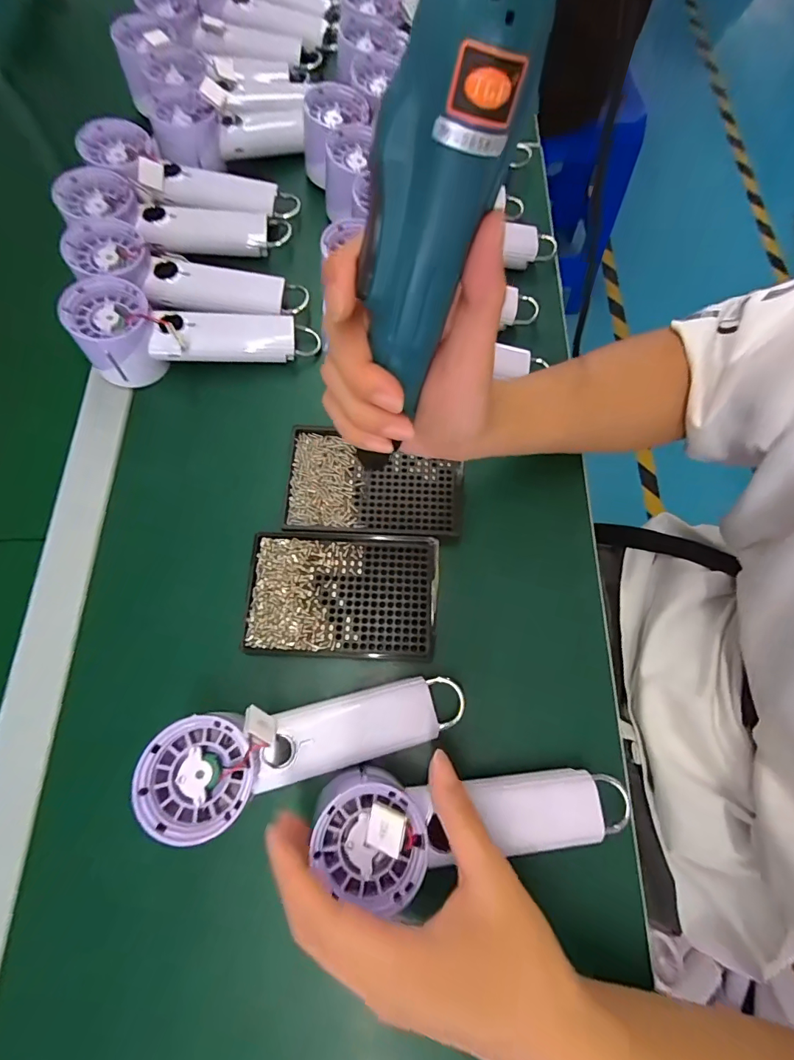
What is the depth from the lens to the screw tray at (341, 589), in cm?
32.4
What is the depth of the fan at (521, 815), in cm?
26.7
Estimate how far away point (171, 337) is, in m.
0.348
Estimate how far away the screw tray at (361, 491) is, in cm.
35.2
